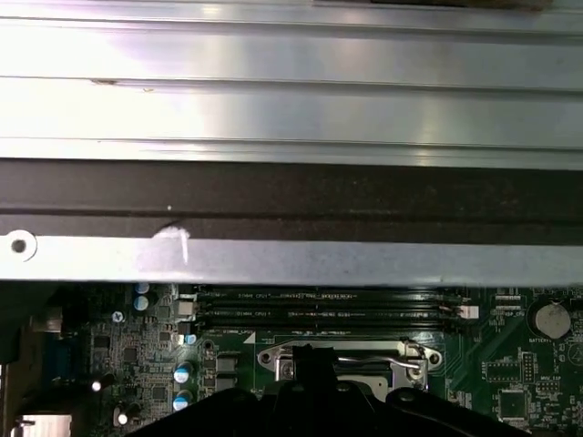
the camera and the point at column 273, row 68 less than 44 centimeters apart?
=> Yep
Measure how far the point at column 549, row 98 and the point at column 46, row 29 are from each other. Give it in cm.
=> I get 32.0 centimeters.
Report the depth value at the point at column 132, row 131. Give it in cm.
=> 22.3 centimeters, roughly.
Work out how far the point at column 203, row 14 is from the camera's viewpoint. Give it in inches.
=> It's roughly 8.8 inches from the lens.
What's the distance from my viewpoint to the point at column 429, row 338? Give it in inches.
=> Estimated at 8.0 inches.
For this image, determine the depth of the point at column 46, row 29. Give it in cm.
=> It's 22.1 centimeters away.
